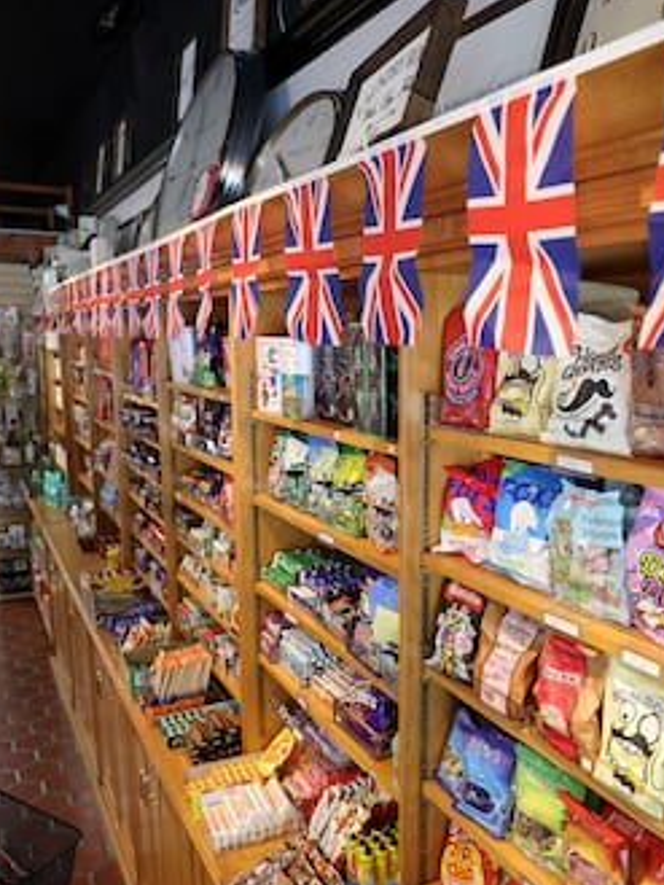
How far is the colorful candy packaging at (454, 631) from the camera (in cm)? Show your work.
Endpoints: (466, 586), (448, 677)
Actual size ≈ 18.7 cm
Size in pixels = √((466 − 448)² + (677 − 586)²) = 93 px
Focal length ≈ 820 px
Depth = focal length × actual size / size in pixels = 820 × 18.7 / 93 = 164.9 cm
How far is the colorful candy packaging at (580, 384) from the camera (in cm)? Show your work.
Endpoints: (586, 314), (586, 450)
Actual size ≈ 21.5 cm
Size in pixels = 450 − 314 = 136 px
Depth = focal length × actual size / size in pixels = 820 × 21.5 / 136 = 129.6 cm
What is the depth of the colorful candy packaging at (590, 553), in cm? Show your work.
Endpoints: (593, 487), (593, 615)
Actual size ≈ 20.6 cm
Size in pixels = 615 − 487 = 128 px
Depth = focal length × actual size / size in pixels = 820 × 20.6 / 128 = 132.0 cm
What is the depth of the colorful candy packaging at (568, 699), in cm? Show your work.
Endpoints: (572, 637), (563, 755)
Actual size ≈ 20.2 cm
Size in pixels = √((572 − 563)² + (755 − 637)²) = 118 px
Depth = focal length × actual size / size in pixels = 820 × 20.2 / 118 = 140.4 cm
